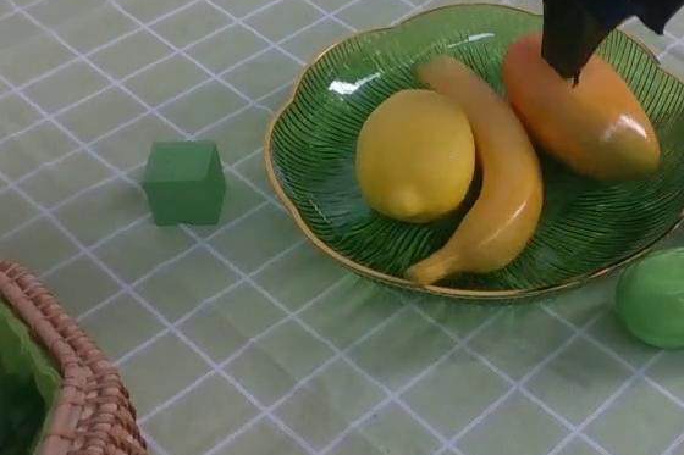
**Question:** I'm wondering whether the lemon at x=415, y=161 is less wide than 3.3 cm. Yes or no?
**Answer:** No

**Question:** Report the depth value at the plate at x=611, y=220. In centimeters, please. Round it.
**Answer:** It's roughly 62 cm from the lens.

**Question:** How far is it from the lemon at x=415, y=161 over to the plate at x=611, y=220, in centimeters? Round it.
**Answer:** Approximately 12 cm.

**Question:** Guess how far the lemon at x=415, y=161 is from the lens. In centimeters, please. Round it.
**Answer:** Its depth is about 57 cm.

